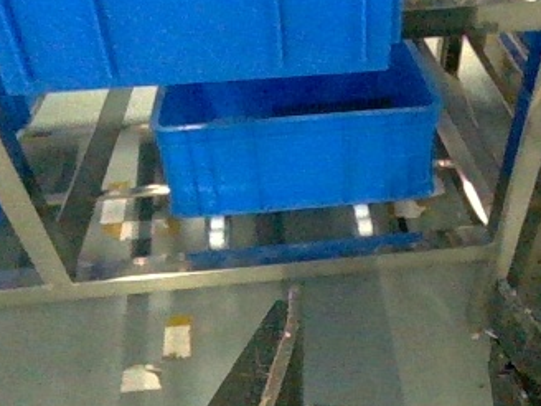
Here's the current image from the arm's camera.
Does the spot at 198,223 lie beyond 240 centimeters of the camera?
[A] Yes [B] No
[B] No
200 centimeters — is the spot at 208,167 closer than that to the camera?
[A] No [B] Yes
[B] Yes
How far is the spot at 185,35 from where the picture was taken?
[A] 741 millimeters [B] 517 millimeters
[B] 517 millimeters
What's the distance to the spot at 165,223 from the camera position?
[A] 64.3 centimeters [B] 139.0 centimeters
[B] 139.0 centimeters
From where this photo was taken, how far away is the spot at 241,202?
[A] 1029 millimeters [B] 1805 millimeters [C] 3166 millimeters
[A] 1029 millimeters
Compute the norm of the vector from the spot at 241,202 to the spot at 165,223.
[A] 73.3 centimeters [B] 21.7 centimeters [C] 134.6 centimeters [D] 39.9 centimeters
[D] 39.9 centimeters
